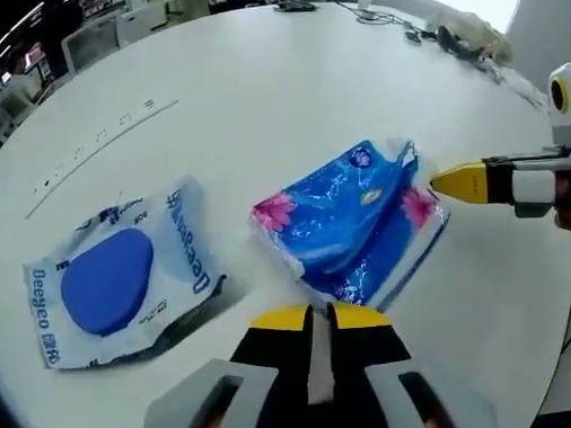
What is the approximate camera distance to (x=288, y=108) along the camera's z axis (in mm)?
262

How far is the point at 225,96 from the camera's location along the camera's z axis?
0.28 meters

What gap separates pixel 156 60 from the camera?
1.251ft

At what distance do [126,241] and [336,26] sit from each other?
27.24 inches

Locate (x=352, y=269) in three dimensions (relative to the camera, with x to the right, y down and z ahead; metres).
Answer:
(0.043, 0.037, 0.149)

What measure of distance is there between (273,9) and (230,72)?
2.021 feet

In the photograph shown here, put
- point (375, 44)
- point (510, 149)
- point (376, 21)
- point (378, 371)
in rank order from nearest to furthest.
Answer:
point (378, 371) → point (510, 149) → point (375, 44) → point (376, 21)

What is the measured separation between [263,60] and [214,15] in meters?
0.58

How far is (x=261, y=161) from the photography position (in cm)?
21.6

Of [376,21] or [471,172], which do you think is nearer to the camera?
[471,172]

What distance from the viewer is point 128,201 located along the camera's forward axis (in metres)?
0.19

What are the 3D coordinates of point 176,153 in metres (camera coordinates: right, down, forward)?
(-0.114, -0.060, 0.223)

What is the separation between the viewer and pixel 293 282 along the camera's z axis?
158 millimetres

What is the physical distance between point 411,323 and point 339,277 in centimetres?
6.7

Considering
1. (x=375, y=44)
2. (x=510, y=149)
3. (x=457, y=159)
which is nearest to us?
(x=457, y=159)

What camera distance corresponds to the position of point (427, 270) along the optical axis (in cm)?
15.9

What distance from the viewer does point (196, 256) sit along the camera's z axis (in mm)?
140

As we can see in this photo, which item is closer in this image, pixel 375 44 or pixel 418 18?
pixel 375 44

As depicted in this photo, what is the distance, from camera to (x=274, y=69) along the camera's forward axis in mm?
323

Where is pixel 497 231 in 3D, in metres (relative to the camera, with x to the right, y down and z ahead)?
(0.216, 0.021, 0.174)

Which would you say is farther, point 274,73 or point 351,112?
point 274,73

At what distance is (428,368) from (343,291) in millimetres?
89

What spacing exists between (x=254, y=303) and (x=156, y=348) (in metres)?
0.08
